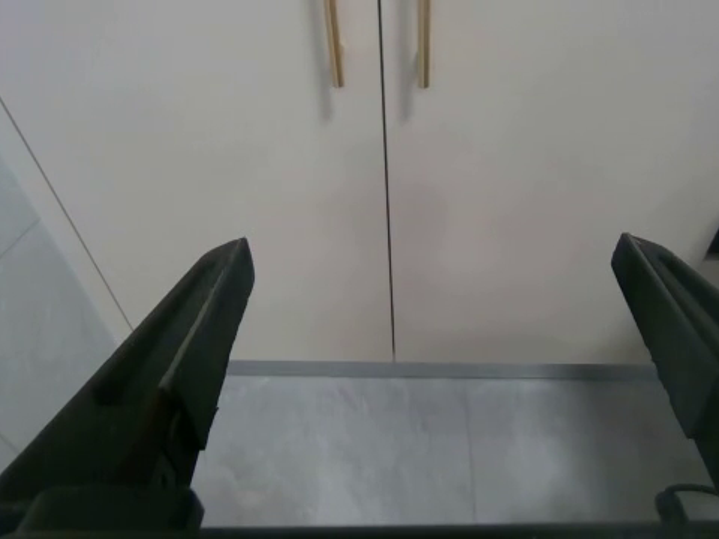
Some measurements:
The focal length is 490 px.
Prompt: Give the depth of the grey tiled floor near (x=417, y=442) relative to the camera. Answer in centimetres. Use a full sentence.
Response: Relative to the camera, the grey tiled floor near (x=417, y=442) sits at a depth of 84.2 cm.

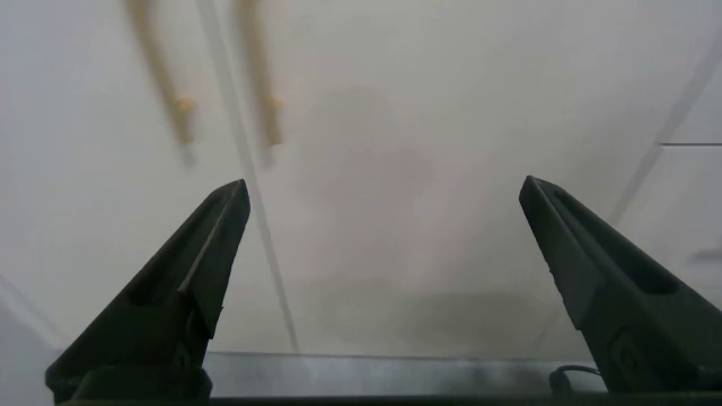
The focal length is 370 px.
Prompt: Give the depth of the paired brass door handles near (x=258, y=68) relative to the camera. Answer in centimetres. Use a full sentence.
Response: Relative to the camera, the paired brass door handles near (x=258, y=68) sits at a depth of 29.9 cm.

